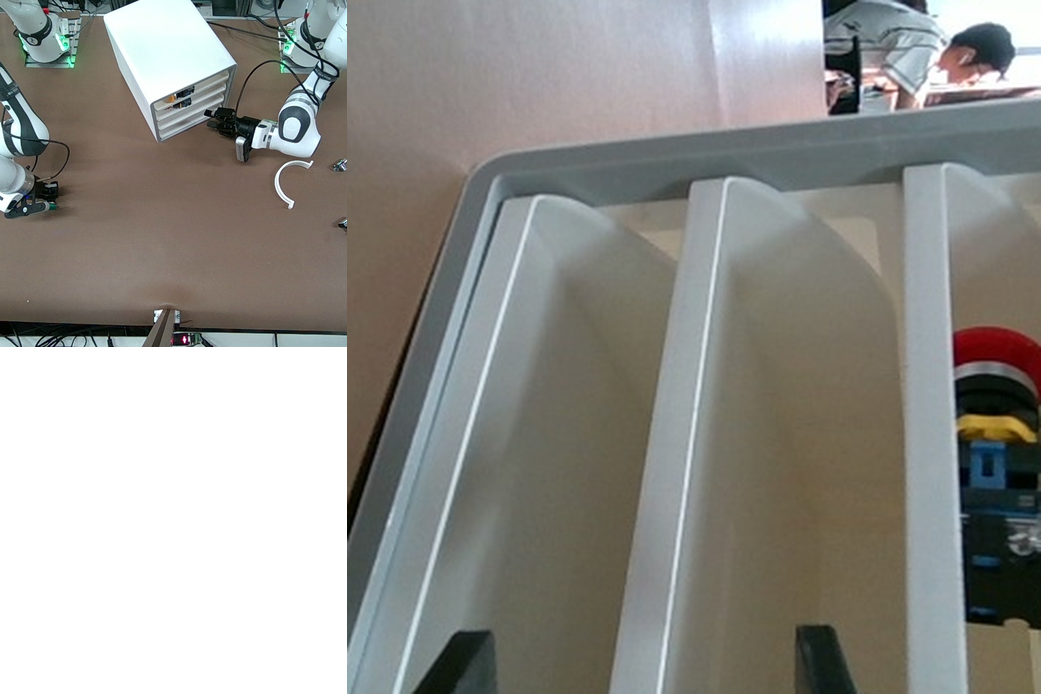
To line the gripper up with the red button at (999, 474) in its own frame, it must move 2.9 cm up.
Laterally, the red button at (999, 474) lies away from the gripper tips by 8.4 cm to the right.
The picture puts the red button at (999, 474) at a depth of 20.2 cm.
